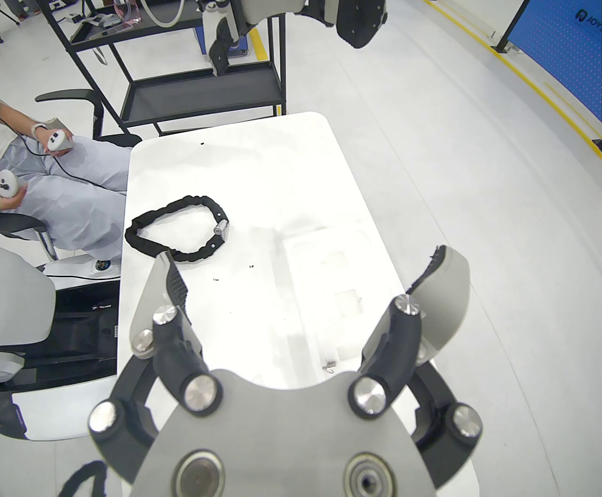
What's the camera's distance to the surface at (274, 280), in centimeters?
48.9 cm
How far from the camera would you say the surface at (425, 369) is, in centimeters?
8.3 cm
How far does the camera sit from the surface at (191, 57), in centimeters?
186.4 cm
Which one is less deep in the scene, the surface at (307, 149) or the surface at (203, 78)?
the surface at (307, 149)
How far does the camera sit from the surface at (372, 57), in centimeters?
189.0 cm
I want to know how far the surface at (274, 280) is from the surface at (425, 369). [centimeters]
41.9 cm
